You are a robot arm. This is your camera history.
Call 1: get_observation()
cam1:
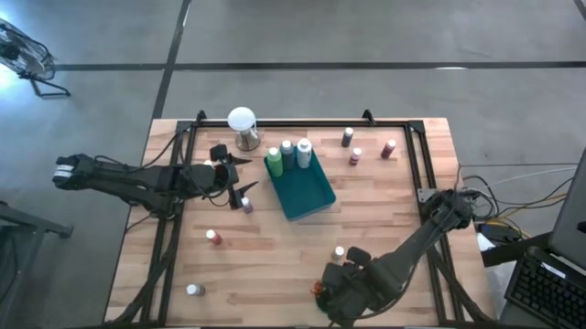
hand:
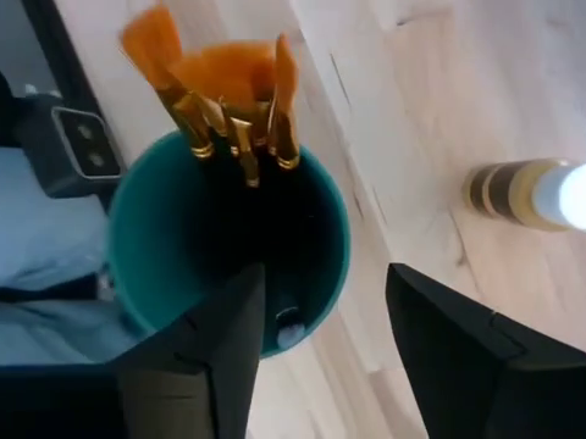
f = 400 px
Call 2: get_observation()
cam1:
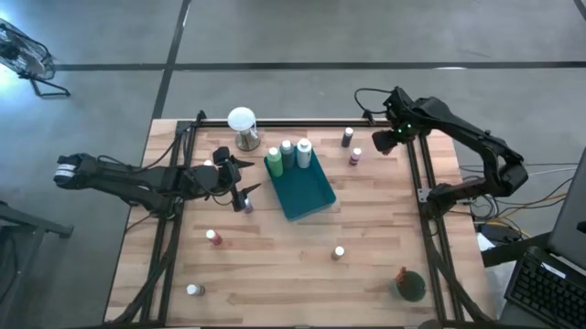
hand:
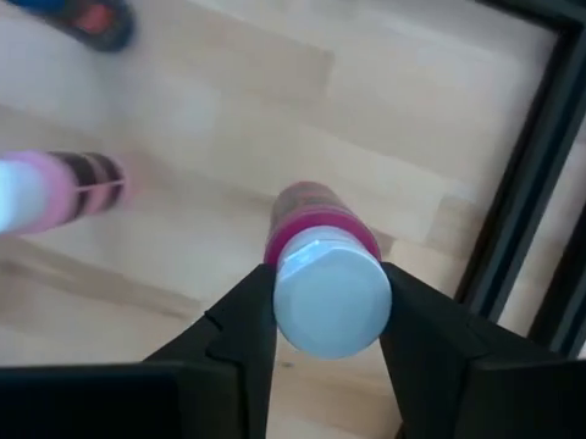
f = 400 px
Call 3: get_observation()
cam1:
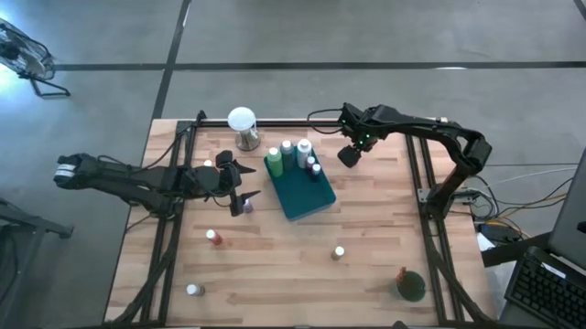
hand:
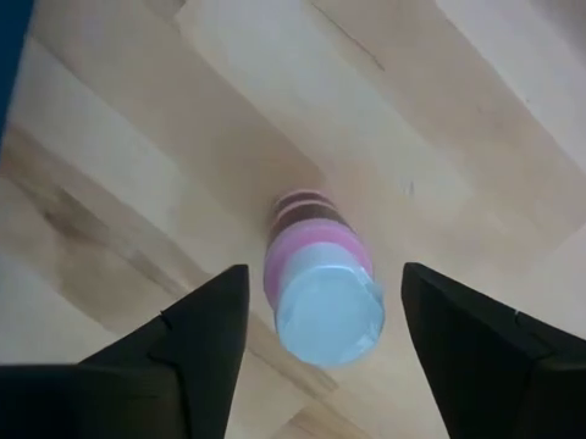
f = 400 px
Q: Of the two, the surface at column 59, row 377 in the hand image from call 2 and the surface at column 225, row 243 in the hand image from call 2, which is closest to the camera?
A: surface at column 59, row 377 in the hand image from call 2
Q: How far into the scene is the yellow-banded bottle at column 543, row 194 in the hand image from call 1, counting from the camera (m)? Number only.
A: 0.162
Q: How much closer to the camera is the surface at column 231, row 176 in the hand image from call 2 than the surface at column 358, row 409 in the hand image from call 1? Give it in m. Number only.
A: 0.036
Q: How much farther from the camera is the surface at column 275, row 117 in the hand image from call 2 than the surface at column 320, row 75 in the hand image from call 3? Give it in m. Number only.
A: 0.051
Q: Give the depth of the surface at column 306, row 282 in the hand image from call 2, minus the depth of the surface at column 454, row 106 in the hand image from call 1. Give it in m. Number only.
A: -0.157
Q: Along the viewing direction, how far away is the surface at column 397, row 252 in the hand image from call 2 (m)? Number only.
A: 0.240
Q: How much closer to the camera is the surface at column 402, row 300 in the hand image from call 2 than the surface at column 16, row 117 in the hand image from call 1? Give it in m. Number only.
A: 0.136
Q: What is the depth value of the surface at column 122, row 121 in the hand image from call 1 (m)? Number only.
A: 0.262
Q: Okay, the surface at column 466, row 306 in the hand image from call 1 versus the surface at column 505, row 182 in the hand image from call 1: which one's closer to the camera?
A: surface at column 466, row 306 in the hand image from call 1
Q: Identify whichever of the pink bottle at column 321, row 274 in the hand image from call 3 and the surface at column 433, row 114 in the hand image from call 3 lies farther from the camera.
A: surface at column 433, row 114 in the hand image from call 3
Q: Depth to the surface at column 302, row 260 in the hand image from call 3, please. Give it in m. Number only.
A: 0.102
